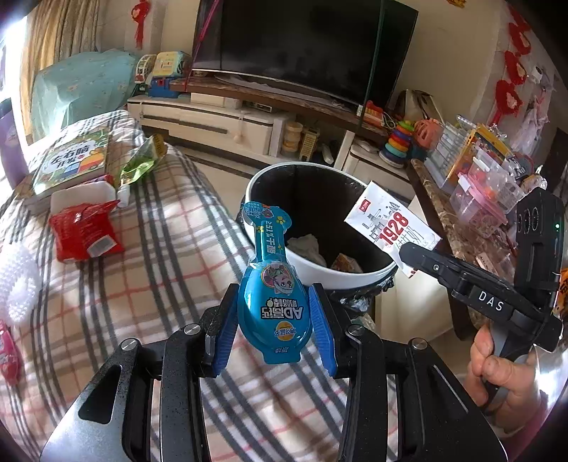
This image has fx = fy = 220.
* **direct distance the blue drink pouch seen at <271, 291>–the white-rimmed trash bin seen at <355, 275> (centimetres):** 10
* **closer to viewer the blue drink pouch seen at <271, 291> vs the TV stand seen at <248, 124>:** blue drink pouch
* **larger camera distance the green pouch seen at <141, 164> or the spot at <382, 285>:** green pouch seen at <141, 164>
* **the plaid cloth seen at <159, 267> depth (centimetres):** 18
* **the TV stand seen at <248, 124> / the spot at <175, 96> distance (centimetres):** 59
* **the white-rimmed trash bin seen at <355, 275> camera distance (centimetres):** 18
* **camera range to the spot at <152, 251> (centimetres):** 19
